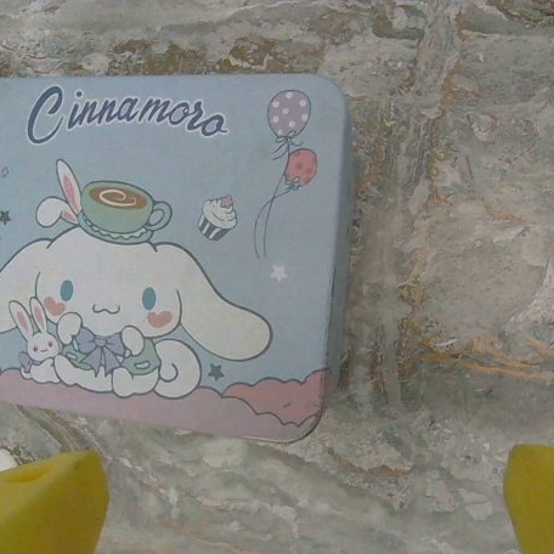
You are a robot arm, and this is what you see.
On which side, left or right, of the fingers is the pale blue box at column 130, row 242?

left

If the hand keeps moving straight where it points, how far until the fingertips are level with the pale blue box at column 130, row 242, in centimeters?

9.7

